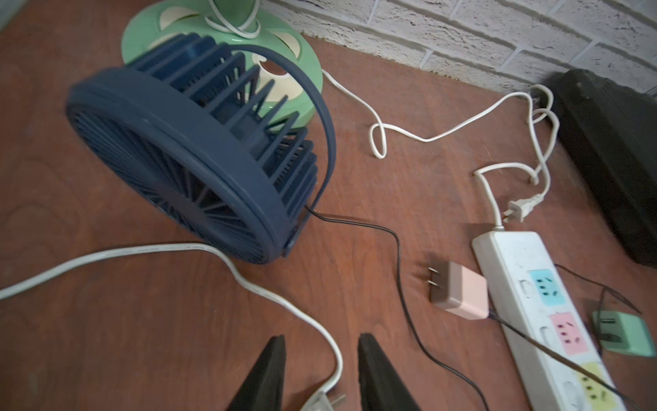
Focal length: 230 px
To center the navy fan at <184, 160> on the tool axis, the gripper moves 5.4cm to the left and 6.4cm up.
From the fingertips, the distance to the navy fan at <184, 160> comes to 8.7cm.
